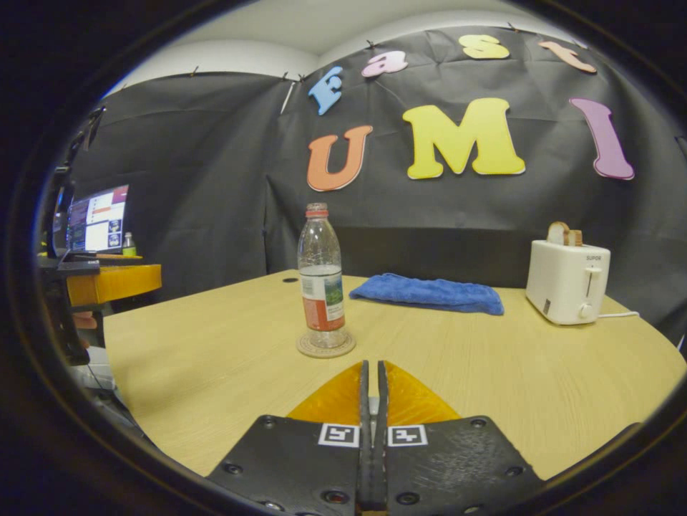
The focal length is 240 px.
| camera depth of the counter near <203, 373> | 22.9 cm |
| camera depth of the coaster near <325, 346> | 30.9 cm |
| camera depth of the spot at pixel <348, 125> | 80.1 cm |
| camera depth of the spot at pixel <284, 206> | 101.7 cm |
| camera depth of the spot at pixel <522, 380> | 16.5 cm |
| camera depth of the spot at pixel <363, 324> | 39.9 cm |
